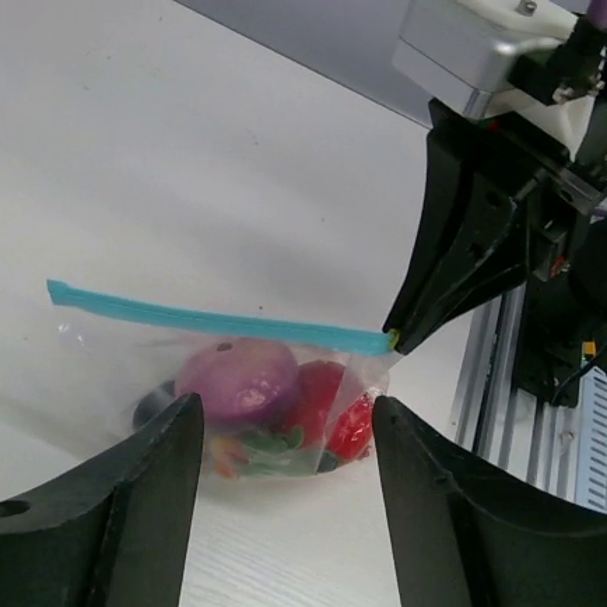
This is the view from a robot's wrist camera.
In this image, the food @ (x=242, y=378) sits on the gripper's left.
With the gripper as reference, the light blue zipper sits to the right.
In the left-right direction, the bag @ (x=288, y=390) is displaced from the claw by 0.5 cm left.
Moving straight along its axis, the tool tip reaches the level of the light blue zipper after 10.7 cm.
